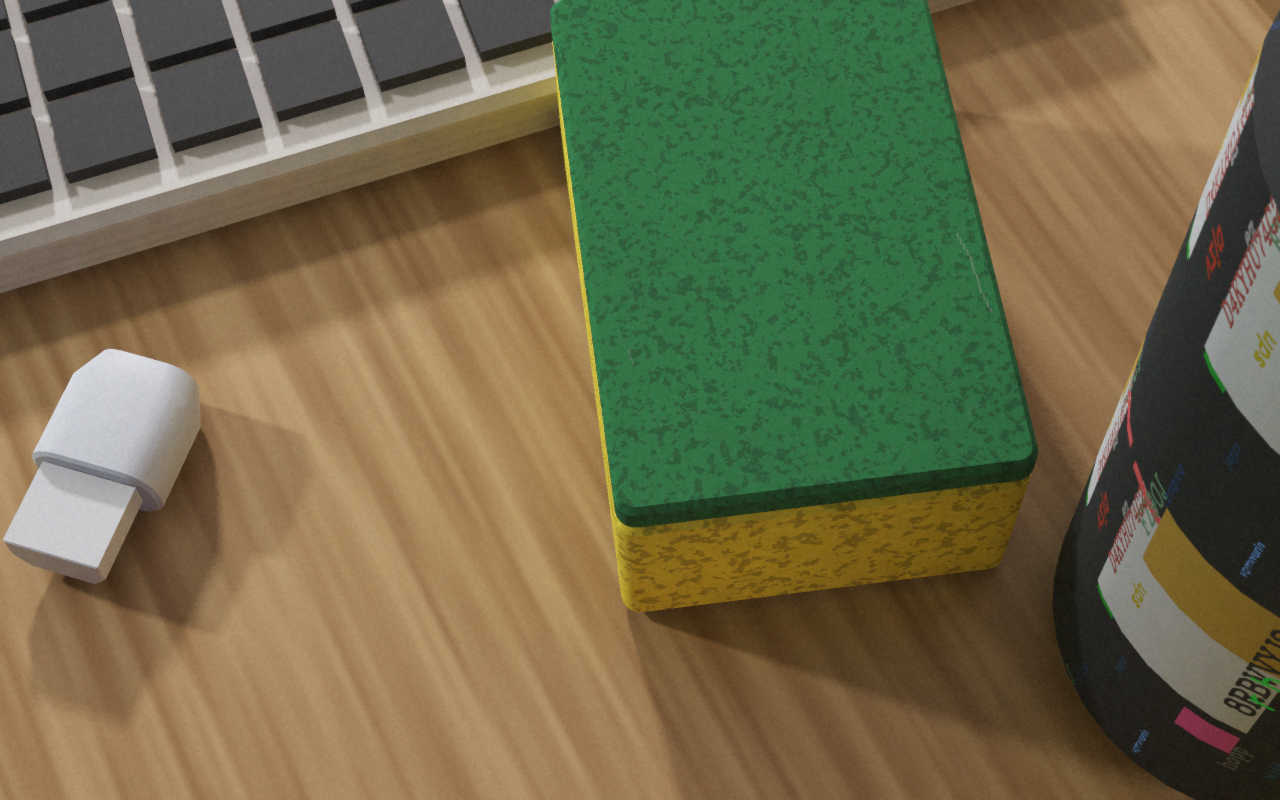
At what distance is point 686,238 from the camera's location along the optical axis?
1.019 feet

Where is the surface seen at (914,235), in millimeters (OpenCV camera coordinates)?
(43, -26, 310)

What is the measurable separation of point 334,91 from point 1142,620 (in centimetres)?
17.0

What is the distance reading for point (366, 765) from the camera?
1.025 ft

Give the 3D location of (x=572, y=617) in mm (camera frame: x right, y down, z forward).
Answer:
(-11, 35, 323)

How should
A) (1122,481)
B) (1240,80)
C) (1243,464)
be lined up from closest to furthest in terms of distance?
1. (1243,464)
2. (1122,481)
3. (1240,80)

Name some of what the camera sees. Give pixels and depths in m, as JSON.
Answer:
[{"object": "plug", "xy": [104, 462], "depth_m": 0.323}]

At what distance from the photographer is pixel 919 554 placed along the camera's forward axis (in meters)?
0.32

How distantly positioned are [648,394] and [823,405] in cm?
2.6

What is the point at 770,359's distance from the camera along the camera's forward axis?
300 mm

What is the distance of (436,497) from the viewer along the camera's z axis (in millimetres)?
334

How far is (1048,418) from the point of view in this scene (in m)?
0.34

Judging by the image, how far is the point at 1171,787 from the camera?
0.30m

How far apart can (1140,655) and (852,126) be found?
3.80 inches

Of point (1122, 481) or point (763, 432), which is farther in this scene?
point (763, 432)

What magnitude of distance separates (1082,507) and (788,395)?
0.05 m

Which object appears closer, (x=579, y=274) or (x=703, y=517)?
(x=703, y=517)

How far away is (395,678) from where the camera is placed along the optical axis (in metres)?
0.32
